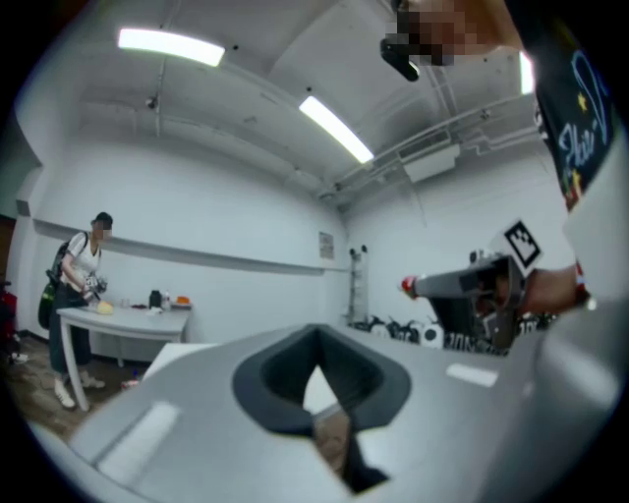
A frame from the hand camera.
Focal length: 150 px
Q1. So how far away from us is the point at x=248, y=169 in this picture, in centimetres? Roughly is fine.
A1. Somewhere near 221 cm.

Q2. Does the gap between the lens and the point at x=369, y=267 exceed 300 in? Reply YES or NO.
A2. NO

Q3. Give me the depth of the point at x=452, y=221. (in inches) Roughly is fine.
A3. The depth is 77 in.

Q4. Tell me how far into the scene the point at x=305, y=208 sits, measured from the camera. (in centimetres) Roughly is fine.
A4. Close to 293 cm.

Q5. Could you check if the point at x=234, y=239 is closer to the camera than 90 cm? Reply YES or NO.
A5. NO

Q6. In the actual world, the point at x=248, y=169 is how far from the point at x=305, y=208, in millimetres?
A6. I get 1295 mm.

